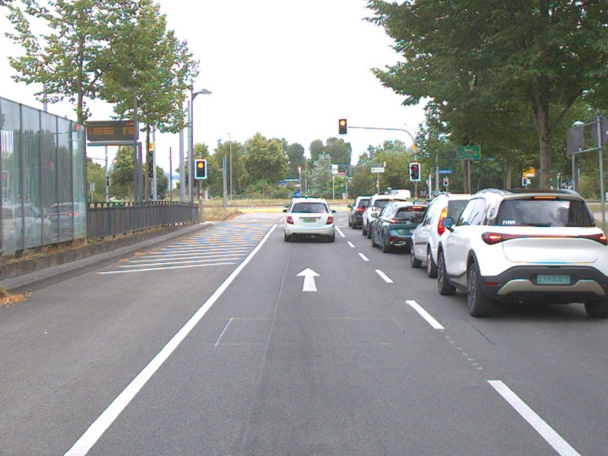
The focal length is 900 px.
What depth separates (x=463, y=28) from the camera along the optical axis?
22.4m

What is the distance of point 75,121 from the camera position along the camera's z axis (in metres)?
20.2

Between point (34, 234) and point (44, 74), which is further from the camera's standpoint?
point (44, 74)

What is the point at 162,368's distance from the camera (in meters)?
7.97

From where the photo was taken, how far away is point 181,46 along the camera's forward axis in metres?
32.3

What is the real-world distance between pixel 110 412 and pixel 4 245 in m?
9.69

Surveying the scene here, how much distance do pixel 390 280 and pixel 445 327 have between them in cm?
625

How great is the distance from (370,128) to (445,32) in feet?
85.5

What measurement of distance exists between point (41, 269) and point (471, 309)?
8.64m

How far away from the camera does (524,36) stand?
23.1m

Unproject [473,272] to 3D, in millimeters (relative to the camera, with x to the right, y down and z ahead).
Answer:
(2283, 578, 12004)

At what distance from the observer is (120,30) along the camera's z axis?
22.5 meters

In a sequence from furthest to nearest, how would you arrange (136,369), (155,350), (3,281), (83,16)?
1. (83,16)
2. (3,281)
3. (155,350)
4. (136,369)

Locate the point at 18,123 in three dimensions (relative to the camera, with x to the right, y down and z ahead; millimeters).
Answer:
(-5212, -1826, 16417)

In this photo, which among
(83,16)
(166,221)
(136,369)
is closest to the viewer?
(136,369)

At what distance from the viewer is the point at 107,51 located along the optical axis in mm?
21849

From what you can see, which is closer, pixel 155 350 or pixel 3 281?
pixel 155 350

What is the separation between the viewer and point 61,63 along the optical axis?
23546 millimetres

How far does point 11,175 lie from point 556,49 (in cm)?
1282

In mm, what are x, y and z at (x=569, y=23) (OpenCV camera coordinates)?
(6195, -4534, 20654)

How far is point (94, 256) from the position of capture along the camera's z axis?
68.3ft

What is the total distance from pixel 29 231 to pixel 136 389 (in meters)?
11.0

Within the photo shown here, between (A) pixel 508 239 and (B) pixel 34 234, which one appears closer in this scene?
(A) pixel 508 239
